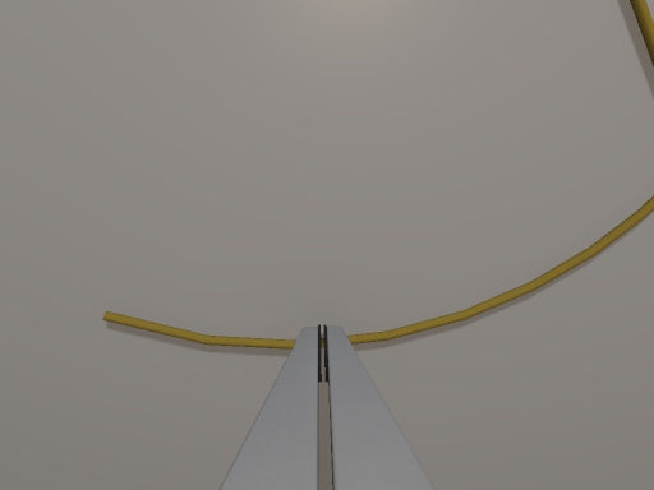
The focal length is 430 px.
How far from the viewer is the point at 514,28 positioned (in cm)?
12.4

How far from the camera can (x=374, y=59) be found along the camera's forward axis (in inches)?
4.96

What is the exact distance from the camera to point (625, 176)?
0.14 meters

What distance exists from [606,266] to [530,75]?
7.0 cm

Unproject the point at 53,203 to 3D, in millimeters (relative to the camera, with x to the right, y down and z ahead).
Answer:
(-88, -13, 138)

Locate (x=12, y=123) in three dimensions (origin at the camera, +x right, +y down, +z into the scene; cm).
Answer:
(-9.5, -3.7, 13.0)

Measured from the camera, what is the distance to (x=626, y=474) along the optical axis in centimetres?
17.8

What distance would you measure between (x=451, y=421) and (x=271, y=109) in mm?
133

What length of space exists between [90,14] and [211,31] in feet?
0.11

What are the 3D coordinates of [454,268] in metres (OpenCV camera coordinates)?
(0.043, 0.008, 0.147)

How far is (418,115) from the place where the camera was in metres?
0.13

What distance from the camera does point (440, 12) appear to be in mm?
122

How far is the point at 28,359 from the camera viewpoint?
6.14 inches

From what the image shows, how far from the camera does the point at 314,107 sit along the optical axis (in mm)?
130

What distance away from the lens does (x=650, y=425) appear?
0.557 feet
